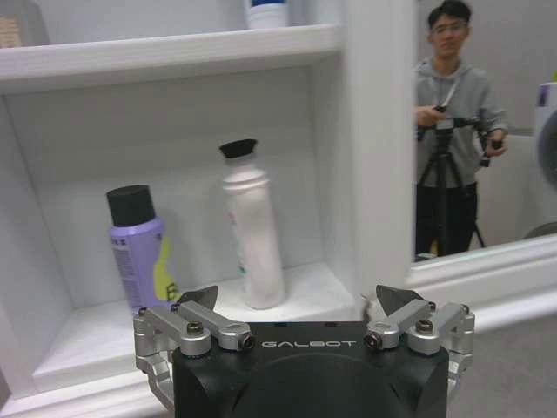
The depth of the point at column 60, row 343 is 0.289 meters.
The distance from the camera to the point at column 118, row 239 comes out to 0.262 meters.
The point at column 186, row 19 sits 0.279 meters from the camera.
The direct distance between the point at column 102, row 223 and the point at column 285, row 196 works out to 0.173 meters.
